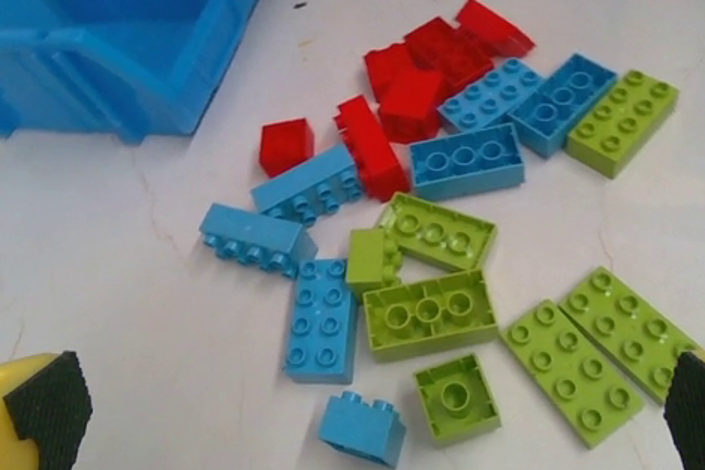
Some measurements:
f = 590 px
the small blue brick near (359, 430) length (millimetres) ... 39
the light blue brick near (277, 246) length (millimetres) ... 70
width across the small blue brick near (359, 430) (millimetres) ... 23
